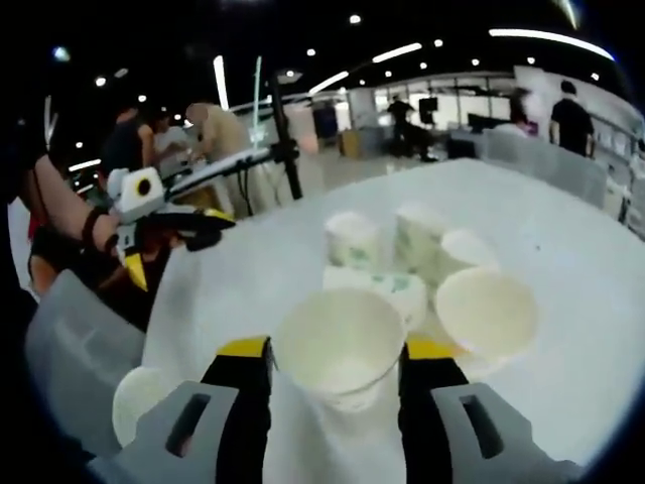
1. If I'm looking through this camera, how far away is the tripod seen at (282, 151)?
0.59m
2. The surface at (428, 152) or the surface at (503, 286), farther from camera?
the surface at (428, 152)
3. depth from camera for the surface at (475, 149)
3.07m
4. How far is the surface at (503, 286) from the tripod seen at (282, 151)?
0.64m
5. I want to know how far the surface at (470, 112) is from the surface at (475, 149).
1.49m
